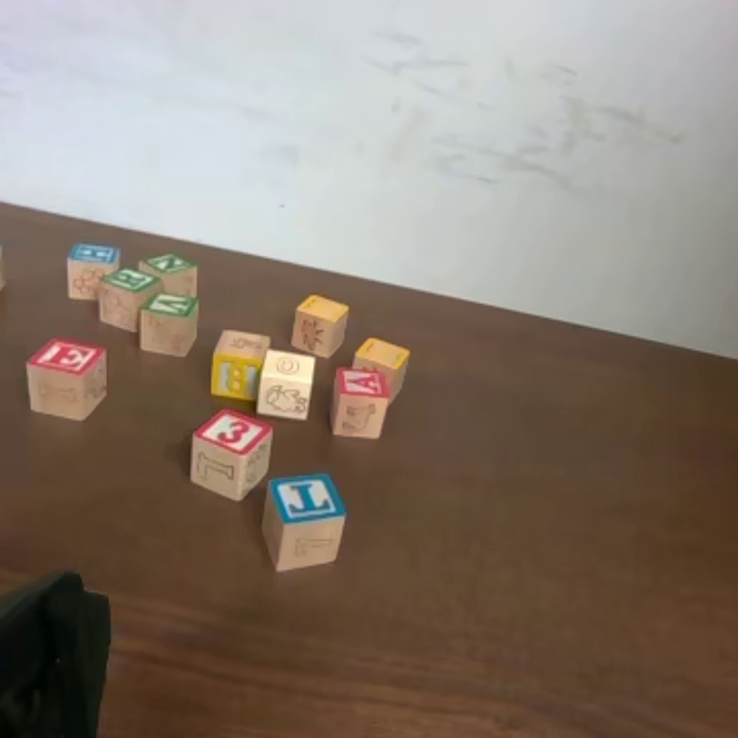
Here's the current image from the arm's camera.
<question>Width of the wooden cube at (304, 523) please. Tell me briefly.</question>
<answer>roughly 0.040 meters</answer>
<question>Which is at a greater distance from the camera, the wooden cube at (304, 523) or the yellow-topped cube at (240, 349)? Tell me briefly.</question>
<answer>Farther: the yellow-topped cube</answer>
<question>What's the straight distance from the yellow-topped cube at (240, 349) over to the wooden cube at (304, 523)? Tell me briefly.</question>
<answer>Close to 0.150 meters.</answer>
